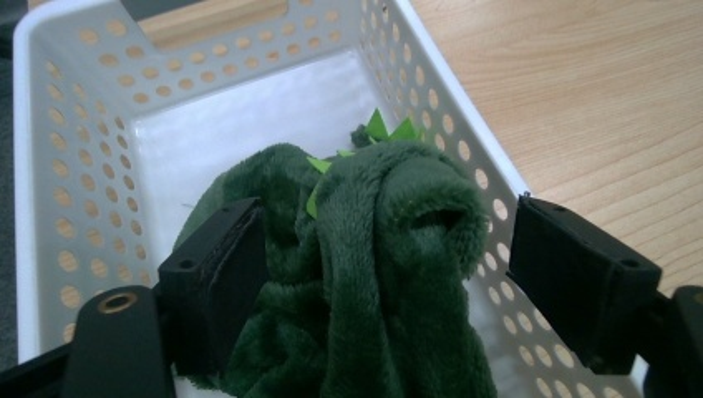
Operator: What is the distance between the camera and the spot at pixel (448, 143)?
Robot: 6.2 in or so.
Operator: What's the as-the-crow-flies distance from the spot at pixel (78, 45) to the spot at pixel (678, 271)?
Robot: About 12.9 in apart.
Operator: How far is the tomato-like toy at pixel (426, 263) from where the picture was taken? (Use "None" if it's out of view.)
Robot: None
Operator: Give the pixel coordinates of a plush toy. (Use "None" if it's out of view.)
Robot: (382, 274)
